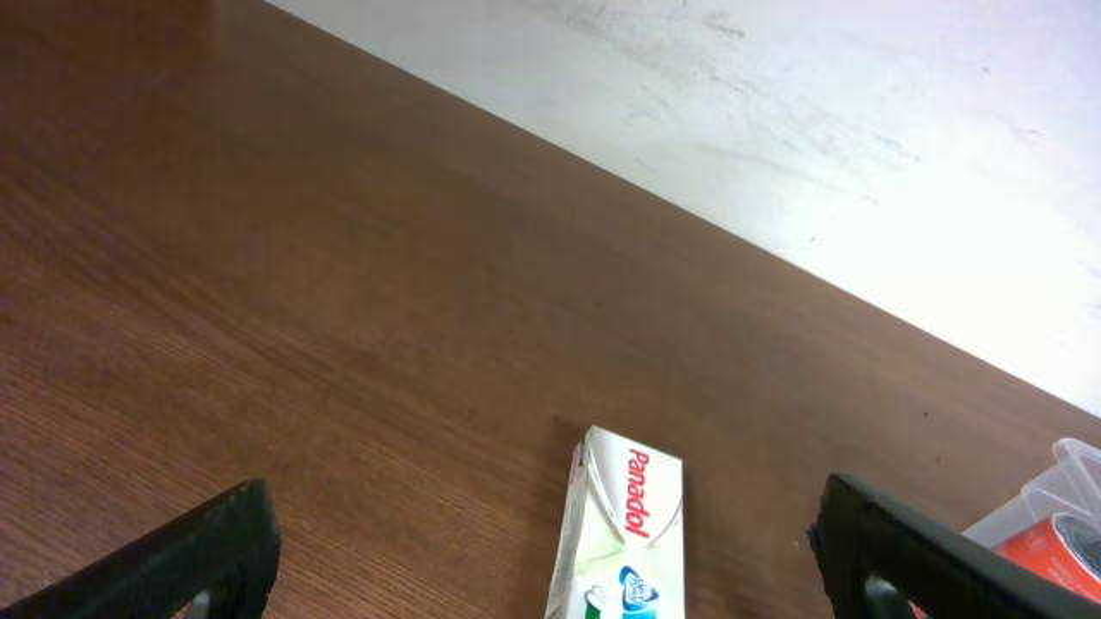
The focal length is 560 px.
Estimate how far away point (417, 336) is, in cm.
32.4
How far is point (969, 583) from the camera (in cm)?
6.2
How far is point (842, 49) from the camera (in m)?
0.486
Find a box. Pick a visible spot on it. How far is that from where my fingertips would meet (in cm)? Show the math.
Where the fingertips would meet: at (546, 508), depth ≈ 9.5 cm
Box: at (616, 582), depth ≈ 22.2 cm
Ahead = object depth − fingertip depth = 22.2 − 9.5 = 12.7 cm
Right of the fingertips ≈ 2.7 cm
Down from the fingertips ≈ 7.5 cm
Total distance = √(ahead² + right² + down²) = √(12.7² + 2.7² + 7.5²) = 15.0 cm
